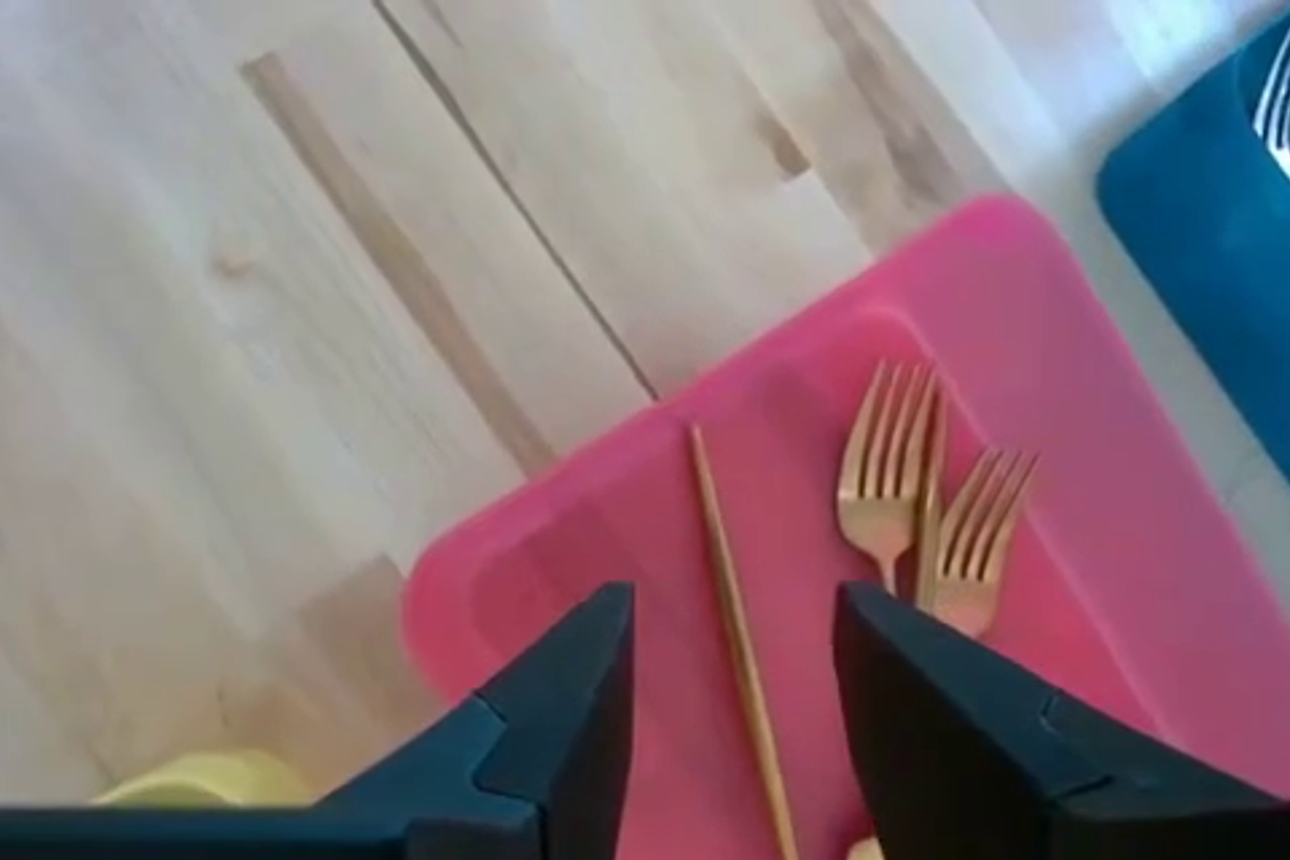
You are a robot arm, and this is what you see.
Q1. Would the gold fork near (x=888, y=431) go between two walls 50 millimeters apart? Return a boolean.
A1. true

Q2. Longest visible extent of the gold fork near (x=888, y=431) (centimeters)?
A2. Roughly 6.1 centimeters.

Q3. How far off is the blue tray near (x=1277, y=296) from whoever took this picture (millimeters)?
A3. It's about 265 millimeters away.

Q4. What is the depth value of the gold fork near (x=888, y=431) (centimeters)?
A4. The depth is 27.5 centimeters.

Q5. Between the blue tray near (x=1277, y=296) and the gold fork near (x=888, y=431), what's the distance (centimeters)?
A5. About 12.5 centimeters.

